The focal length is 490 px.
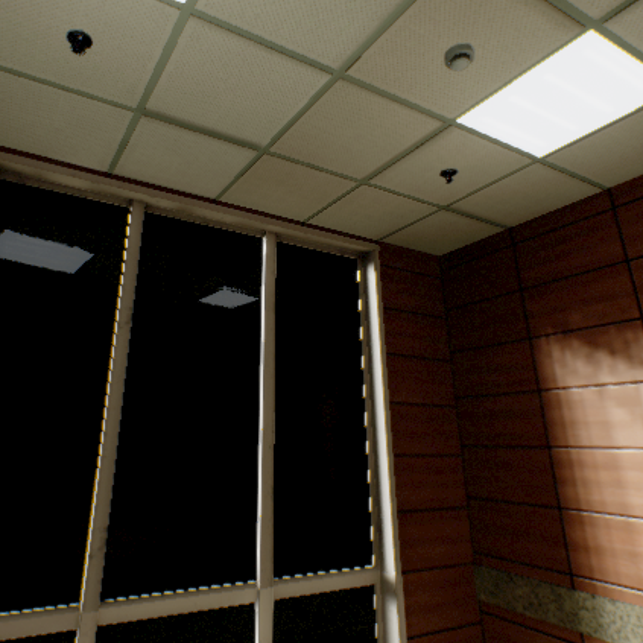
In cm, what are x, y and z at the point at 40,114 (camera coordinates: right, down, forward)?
(-201, -148, 312)

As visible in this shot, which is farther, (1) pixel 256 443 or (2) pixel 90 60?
(1) pixel 256 443

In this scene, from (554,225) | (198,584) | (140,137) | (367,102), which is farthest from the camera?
(554,225)

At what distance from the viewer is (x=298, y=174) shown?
4089mm

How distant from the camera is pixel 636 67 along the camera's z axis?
9.94 feet

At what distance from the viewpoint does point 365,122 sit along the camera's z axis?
342 centimetres

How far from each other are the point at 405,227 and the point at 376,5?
300 centimetres

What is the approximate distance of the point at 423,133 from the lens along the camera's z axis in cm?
359

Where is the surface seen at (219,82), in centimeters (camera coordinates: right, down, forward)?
(-66, -155, 292)

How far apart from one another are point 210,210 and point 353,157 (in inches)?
57.7

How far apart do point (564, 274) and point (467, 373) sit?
4.86 feet

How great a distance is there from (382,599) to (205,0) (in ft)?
16.6

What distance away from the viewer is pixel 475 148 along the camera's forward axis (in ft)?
12.5

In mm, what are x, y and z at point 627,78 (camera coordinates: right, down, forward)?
(1914, -1555, 3121)

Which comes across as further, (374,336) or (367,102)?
(374,336)

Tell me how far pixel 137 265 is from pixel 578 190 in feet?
13.2

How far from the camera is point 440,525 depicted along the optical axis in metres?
5.31

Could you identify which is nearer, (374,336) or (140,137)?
(140,137)

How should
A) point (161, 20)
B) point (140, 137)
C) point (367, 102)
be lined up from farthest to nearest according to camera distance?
1. point (140, 137)
2. point (367, 102)
3. point (161, 20)

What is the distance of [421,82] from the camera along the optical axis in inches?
120

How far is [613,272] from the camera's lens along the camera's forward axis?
4527mm

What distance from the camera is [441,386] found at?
5.74 m

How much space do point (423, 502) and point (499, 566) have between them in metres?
0.88
